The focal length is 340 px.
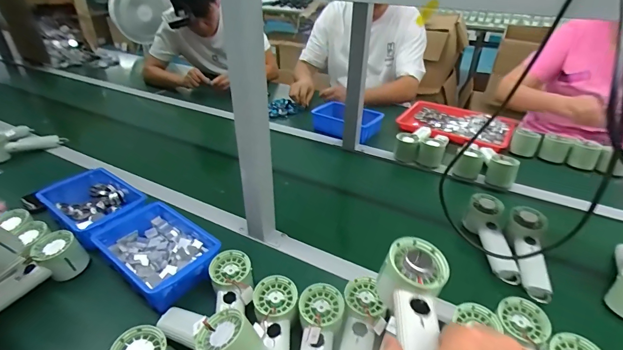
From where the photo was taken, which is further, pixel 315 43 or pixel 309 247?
pixel 315 43

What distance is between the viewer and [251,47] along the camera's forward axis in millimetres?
483

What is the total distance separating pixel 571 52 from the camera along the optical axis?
3.756 feet

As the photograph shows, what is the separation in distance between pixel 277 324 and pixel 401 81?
1075mm

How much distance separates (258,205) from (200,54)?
48.11 inches

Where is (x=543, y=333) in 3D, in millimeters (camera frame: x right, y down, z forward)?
(310, 213, 457)

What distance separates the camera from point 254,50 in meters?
0.488

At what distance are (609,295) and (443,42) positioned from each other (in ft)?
7.699

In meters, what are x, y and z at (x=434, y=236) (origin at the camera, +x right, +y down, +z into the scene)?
(0.399, 0.199, 1.107)

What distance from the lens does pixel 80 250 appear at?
1.930 ft

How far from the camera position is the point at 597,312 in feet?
1.917

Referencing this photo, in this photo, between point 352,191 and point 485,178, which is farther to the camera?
point 352,191

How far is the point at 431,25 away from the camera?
2.559 meters

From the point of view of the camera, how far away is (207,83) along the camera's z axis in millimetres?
1366

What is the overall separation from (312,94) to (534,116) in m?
0.908

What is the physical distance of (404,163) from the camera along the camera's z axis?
95.6 centimetres

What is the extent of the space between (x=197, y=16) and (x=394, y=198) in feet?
3.278

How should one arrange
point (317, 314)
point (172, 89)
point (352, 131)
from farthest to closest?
point (172, 89) > point (352, 131) > point (317, 314)

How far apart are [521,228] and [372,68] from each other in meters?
0.967

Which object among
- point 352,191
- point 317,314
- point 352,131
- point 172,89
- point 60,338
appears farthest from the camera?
point 172,89

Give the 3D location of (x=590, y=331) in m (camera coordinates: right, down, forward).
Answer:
(0.472, 0.265, 0.576)

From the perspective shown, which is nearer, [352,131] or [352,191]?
[352,131]

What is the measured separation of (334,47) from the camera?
59.20 inches
